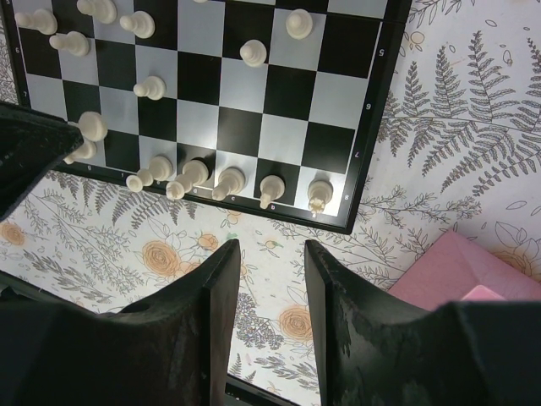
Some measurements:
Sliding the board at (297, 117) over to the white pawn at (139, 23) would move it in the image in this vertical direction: up.
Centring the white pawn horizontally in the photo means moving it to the right.
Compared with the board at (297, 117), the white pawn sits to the left in the photo.
